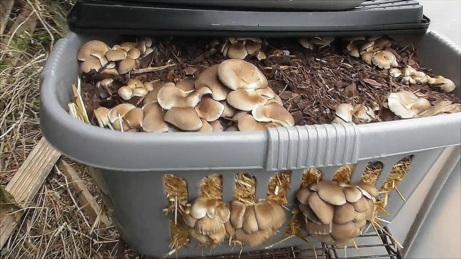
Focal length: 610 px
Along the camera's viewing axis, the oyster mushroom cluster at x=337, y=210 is 34in out.
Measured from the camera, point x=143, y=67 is 41in away.
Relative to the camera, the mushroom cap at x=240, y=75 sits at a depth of 36in.
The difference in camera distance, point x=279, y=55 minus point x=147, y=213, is 7in.
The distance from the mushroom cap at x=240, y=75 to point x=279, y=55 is 8in.
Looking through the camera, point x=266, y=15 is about 40in away.
